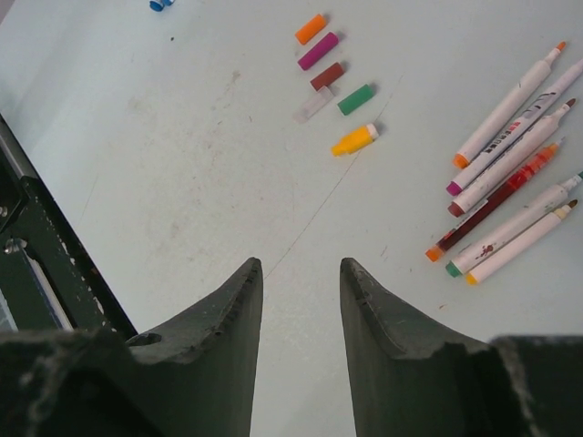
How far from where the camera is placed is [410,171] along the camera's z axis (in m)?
0.310

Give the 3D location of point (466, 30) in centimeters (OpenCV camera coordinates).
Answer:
(14.1, -15.1, 30.9)

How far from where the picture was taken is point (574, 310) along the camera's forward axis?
9.66 inches

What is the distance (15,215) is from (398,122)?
20.31 inches

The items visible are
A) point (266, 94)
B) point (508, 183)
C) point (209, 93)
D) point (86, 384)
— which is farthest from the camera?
point (209, 93)

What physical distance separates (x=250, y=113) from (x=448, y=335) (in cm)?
34.8

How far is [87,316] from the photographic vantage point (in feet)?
1.455

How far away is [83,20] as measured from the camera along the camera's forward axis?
0.557m

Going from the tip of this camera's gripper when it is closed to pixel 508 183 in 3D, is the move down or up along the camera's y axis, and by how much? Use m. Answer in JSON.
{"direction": "up", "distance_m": 0.043}

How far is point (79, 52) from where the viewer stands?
21.59 inches

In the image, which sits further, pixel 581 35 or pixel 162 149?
pixel 162 149

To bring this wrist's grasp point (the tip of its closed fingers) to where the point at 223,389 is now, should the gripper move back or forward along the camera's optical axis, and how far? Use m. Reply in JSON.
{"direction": "back", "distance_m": 0.070}

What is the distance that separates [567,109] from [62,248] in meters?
0.534

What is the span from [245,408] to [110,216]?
1.331 feet

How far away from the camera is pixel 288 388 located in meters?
0.324

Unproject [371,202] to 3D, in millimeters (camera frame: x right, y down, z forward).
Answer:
(65, -13, 320)

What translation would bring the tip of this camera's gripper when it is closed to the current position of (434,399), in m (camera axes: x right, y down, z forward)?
(0.015, 0.005, -0.099)

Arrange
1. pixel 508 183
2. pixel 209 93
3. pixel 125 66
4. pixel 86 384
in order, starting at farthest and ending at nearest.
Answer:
pixel 125 66, pixel 209 93, pixel 508 183, pixel 86 384

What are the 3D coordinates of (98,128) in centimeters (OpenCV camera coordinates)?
(-24.2, -11.3, 49.8)

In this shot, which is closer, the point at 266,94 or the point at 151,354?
the point at 151,354

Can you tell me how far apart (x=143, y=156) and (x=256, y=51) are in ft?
0.570

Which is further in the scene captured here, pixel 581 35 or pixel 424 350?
pixel 581 35

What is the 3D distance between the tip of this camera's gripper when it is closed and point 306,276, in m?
0.188

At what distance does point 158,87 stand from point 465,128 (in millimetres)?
343

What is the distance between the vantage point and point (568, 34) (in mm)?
275

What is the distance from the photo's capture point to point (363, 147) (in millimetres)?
329

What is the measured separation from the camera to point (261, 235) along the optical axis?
361 millimetres
